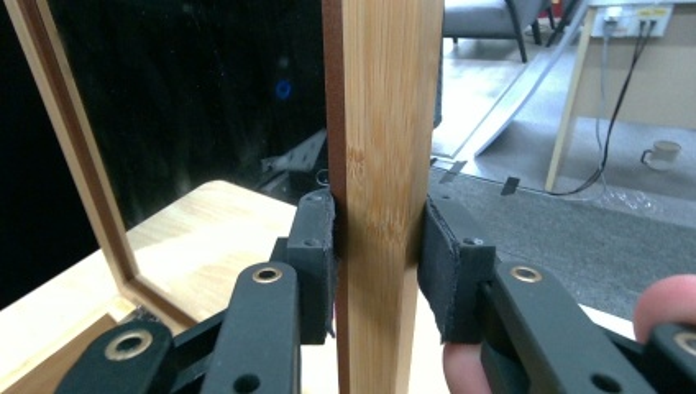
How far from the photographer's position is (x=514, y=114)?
1615 millimetres

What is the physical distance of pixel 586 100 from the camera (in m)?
1.184

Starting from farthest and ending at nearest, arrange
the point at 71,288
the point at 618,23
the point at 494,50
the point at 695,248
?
the point at 494,50 → the point at 695,248 → the point at 618,23 → the point at 71,288

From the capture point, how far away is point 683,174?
1.400 m

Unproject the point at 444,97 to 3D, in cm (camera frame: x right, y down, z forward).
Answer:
(63.5, -65.0, 234.2)

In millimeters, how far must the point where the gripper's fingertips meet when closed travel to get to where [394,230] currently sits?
25

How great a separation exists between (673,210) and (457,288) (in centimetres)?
162.6

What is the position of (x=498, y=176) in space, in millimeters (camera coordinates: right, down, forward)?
(659, -88, 1555)

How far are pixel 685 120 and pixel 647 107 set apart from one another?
102 mm

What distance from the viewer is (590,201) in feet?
4.416

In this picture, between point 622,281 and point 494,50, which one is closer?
point 622,281

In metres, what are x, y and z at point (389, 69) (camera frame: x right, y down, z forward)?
(0.009, -0.027, 0.076)

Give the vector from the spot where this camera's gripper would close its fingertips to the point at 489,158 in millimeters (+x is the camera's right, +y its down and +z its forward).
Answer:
(662, -186, 1564)

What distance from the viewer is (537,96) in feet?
7.075

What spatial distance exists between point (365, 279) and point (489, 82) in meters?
2.676

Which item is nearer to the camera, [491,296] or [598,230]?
[491,296]

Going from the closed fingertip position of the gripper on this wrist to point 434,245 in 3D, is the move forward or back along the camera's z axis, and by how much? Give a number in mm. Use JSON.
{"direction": "back", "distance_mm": 27}

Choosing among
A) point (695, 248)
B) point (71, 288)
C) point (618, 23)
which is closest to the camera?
point (71, 288)

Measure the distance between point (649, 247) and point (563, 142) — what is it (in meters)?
0.442

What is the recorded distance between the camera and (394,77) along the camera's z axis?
7.6 centimetres

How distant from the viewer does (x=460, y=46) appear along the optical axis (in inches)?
128.73

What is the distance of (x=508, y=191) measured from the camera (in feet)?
4.799

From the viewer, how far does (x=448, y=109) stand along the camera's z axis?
2.188 m

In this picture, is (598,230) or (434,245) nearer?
(434,245)

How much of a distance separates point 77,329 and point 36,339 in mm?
147

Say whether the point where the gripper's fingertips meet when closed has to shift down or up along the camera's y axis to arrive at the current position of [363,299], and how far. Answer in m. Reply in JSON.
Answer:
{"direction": "down", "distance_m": 0.022}

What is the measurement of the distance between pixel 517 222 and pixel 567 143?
14.16 inches
